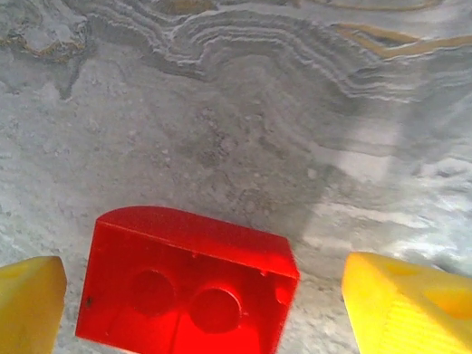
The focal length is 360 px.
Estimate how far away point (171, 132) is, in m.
0.10
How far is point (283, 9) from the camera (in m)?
0.09
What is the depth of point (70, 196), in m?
0.11
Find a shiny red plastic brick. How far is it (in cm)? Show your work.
Location: (183, 284)
Edge pixels: (87, 268), (289, 308)
Size in pixels = √((289 - 87)² + (308 - 268)²) = 206 px
Real size ≈ 4.8 cm
Distance = focal length × real size / size in pixels = 360 × 4.8 / 206 = 8.4 cm
